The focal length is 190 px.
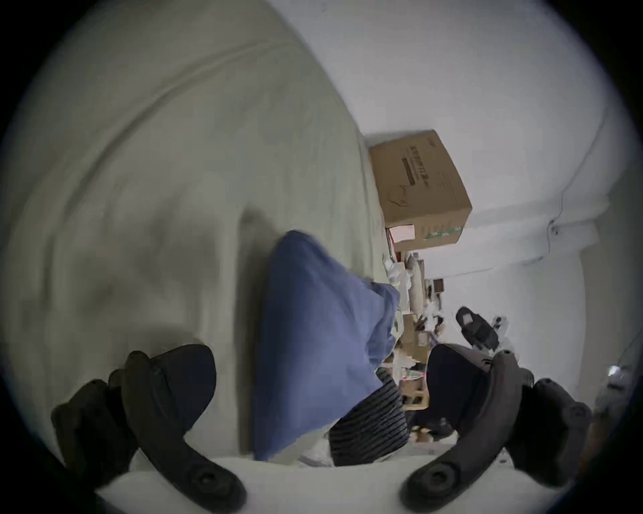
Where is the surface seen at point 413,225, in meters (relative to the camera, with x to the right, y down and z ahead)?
(0.483, -0.170, 0.923)

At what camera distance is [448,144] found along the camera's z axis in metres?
0.98

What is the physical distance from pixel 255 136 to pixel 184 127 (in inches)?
3.13

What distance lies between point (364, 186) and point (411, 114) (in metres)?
0.73

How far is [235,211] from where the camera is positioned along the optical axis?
123 mm

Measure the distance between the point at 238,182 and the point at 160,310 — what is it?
0.344 feet

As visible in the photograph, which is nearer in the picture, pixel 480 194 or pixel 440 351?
pixel 440 351

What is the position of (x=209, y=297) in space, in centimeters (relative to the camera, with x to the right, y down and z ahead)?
(-6.3, 2.2, 9.4)

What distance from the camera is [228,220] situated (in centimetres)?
11.7

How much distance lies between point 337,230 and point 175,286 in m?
0.24

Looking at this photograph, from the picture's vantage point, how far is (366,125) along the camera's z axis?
939 mm

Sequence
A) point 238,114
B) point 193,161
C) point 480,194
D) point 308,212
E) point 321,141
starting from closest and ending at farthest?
point 193,161, point 238,114, point 308,212, point 321,141, point 480,194

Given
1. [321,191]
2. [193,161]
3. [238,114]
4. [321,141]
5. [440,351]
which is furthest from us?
[321,141]

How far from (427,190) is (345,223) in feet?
2.76

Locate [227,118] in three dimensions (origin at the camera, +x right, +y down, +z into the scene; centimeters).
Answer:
(-8.2, -12.1, 12.3)

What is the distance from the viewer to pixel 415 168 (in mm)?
972

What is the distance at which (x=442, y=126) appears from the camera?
85.6 cm

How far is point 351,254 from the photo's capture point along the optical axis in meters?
0.34

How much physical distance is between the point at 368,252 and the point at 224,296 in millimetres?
400

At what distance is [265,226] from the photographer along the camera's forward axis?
150 mm

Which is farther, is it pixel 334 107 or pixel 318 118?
pixel 334 107

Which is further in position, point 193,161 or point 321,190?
point 321,190

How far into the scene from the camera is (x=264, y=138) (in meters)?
0.17
